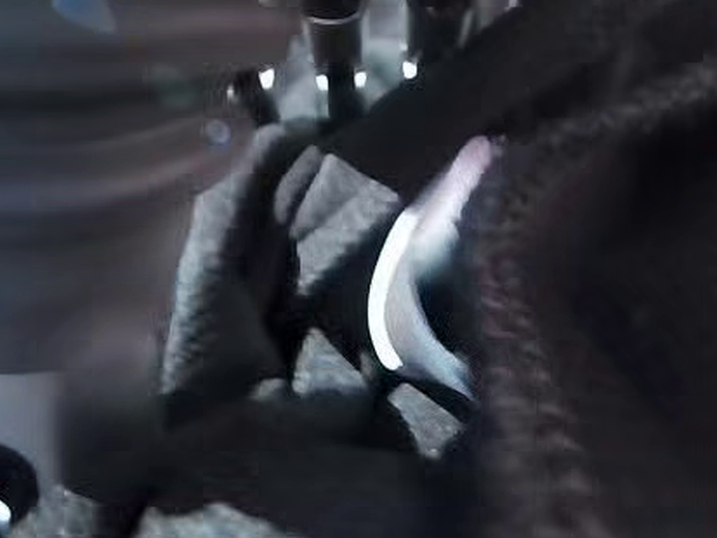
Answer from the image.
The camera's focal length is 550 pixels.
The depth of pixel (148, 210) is 2.2 inches.
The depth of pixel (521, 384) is 2.0 inches.
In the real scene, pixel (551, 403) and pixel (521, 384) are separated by 0.1 inches, point to point.
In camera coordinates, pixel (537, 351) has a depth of 2.1 inches.
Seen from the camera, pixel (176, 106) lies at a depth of 2.1 inches.
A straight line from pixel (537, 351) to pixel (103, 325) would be 1.9 inches long.
